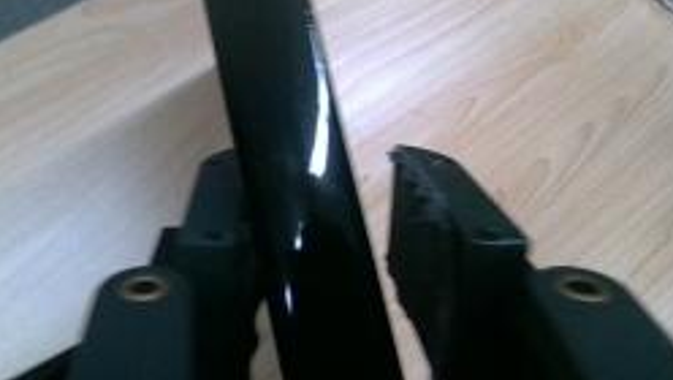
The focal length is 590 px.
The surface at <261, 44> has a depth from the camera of 9 cm.
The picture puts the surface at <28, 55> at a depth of 33 cm.
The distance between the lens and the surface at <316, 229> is 9 cm.
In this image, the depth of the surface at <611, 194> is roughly 43 cm.
